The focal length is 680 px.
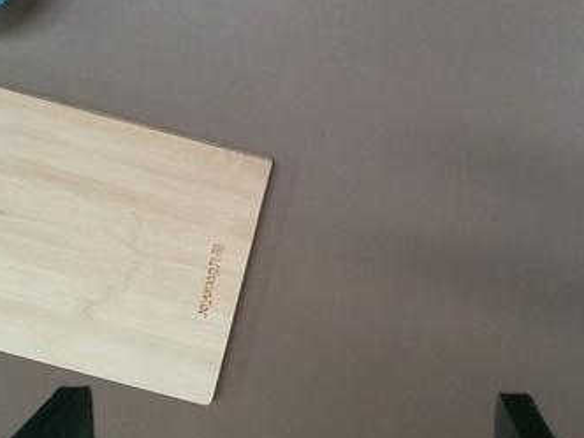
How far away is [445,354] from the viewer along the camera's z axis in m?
0.628

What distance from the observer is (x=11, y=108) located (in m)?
0.589

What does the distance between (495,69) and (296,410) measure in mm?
361

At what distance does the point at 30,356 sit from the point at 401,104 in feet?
1.336

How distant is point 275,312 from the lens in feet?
2.068

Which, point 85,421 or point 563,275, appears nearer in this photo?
point 85,421

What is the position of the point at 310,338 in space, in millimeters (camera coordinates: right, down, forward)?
(18, 109, 634)

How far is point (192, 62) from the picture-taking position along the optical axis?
577mm

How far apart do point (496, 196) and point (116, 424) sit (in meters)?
0.415

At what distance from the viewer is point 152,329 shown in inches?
24.85

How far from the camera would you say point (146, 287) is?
2.037ft

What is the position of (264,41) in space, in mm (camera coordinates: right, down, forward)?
(-22, -150, 567)

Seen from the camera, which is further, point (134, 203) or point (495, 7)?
point (134, 203)

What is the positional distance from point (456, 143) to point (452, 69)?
0.207 feet

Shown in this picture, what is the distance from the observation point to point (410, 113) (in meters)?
0.574

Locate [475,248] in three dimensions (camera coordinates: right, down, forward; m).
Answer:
(0.164, 0.026, 0.600)

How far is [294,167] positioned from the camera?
1.947 ft

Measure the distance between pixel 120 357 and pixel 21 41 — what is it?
0.959ft

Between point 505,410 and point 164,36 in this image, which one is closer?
point 505,410

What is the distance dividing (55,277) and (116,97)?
17.1 cm

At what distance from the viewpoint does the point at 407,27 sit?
55.5cm

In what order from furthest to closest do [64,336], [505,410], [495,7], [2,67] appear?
[64,336] > [2,67] > [495,7] > [505,410]

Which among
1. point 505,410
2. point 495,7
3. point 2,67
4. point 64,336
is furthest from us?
point 64,336
